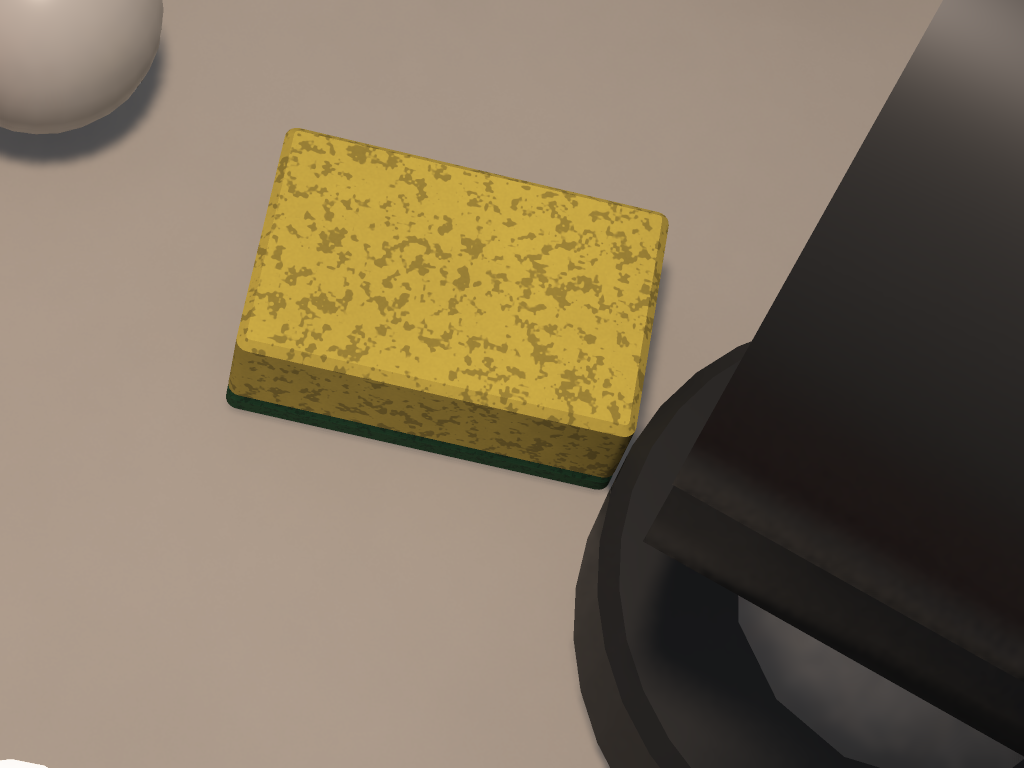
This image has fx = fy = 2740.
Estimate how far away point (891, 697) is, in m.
0.55
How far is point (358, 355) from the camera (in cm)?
60.5
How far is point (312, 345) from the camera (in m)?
0.60
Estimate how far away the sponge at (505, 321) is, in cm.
61.2
